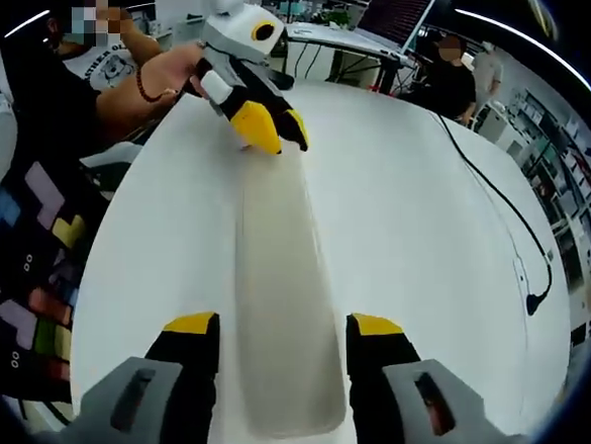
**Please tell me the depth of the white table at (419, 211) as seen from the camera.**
around 0.219 meters

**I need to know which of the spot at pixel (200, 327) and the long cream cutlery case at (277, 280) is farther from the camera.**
the long cream cutlery case at (277, 280)

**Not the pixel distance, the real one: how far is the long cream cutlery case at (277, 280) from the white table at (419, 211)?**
around 0.189 meters

